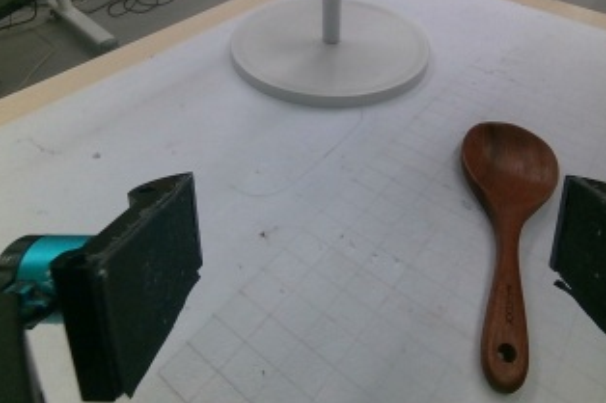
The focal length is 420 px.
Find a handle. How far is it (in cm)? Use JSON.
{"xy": [506, 351], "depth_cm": 22.3}
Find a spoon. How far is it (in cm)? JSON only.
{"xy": [508, 159], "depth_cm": 32.5}
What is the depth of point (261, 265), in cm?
26.1
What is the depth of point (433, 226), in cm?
28.8
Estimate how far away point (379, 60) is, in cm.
41.7
